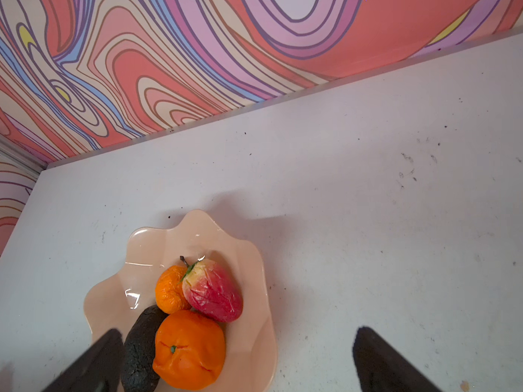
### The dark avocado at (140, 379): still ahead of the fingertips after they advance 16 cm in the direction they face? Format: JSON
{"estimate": false}

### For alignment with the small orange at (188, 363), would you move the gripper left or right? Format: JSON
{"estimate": "left"}

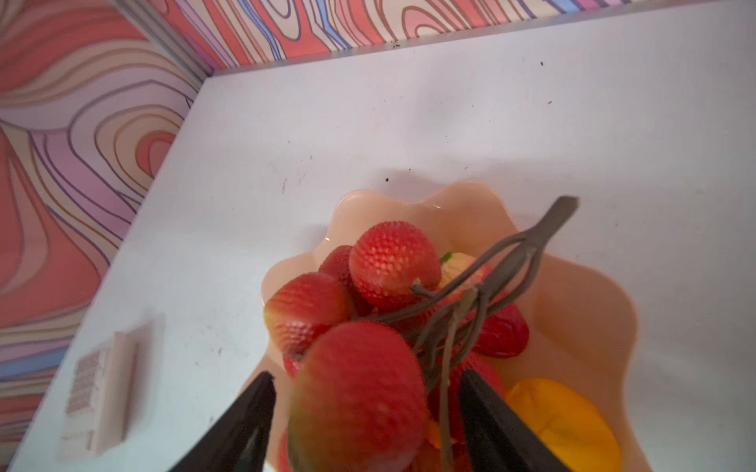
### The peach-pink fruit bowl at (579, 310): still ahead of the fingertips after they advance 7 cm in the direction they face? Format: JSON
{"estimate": false}

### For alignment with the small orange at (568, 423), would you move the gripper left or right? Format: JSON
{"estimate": "right"}

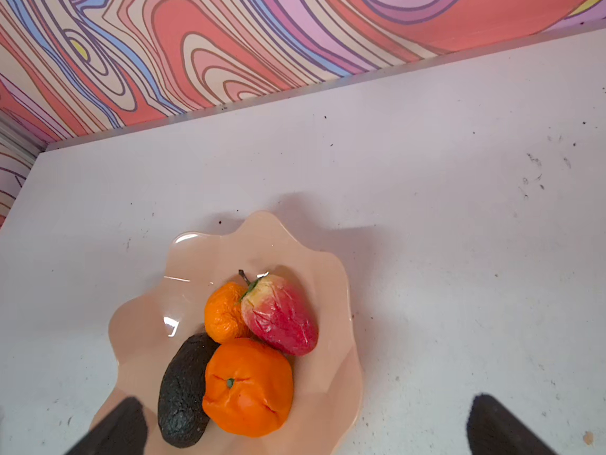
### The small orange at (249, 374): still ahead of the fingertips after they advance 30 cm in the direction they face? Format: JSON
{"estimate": false}

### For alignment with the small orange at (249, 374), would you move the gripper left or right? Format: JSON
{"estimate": "left"}

